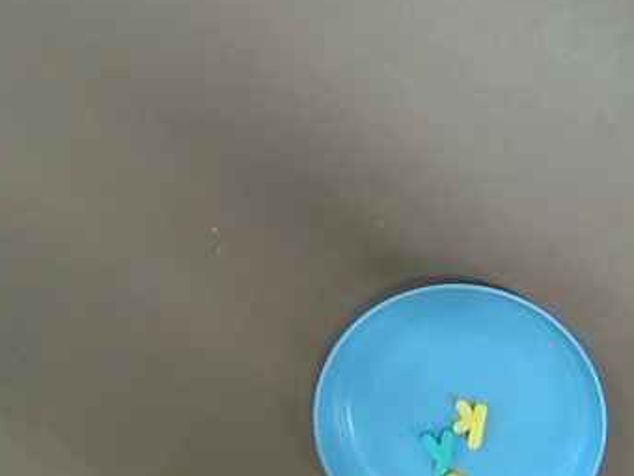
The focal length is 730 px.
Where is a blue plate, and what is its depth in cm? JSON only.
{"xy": [442, 344], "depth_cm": 49.6}
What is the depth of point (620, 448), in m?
0.51
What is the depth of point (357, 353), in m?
0.49
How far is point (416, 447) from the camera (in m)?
0.51
